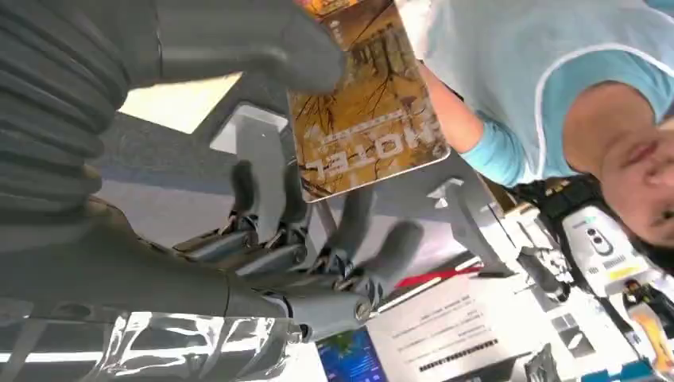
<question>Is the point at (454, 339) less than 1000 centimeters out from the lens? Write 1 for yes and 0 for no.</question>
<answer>1</answer>
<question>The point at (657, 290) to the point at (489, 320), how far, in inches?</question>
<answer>About 215.3 inches.</answer>
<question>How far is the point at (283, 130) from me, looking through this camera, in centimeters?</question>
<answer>I'd say 181.3 centimeters.</answer>
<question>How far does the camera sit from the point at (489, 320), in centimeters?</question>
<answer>631.5 centimeters from the camera.</answer>
